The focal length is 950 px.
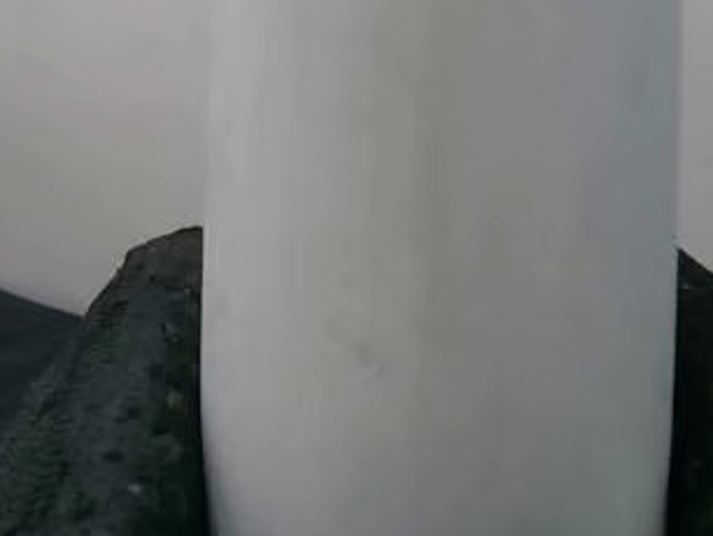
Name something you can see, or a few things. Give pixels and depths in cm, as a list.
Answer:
- leg (443, 180): 5.7 cm

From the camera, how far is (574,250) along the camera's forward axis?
5.9 cm

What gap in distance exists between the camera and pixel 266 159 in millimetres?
60

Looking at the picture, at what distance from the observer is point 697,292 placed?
0.077m

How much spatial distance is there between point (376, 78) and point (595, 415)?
0.082 feet

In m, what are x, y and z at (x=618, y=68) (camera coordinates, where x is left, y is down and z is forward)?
(-0.016, -0.012, 0.059)

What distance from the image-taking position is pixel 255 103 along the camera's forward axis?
0.198 ft

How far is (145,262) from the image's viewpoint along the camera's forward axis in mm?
80

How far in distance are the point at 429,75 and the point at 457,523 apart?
0.027 meters

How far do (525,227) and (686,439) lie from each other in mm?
21

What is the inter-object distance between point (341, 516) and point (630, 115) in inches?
1.21

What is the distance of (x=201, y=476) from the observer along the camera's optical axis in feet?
0.219

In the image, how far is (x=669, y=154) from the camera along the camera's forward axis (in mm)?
63

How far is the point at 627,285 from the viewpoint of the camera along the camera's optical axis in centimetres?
6.1

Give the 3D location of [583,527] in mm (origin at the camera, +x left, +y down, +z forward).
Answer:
(-14, 16, 61)
